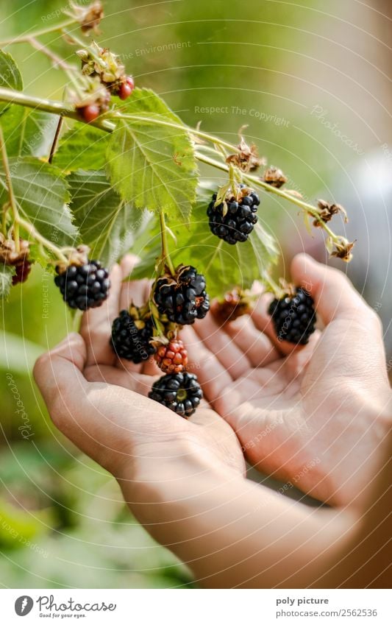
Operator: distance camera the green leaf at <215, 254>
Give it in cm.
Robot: 35.6 centimeters
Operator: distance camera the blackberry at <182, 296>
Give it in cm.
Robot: 31.7 centimeters
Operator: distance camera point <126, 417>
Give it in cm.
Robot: 34.9 centimeters
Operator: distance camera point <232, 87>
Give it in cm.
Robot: 37.3 centimeters
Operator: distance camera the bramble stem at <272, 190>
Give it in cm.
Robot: 32.0 centimeters
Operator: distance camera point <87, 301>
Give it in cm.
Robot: 32.3 centimeters
